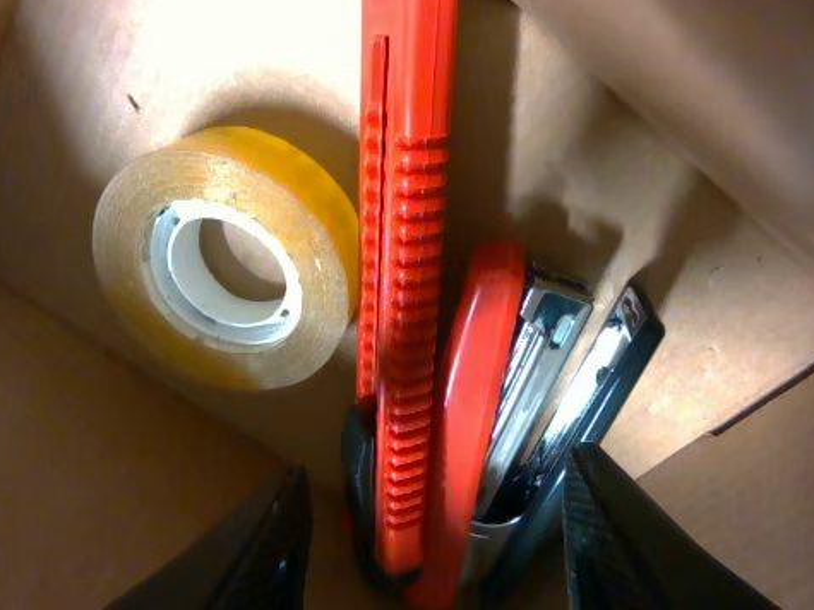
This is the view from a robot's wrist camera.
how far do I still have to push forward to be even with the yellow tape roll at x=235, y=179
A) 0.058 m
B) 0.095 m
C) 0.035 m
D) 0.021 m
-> C
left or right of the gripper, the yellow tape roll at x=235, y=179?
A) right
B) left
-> B
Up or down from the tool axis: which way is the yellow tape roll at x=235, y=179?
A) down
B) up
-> B
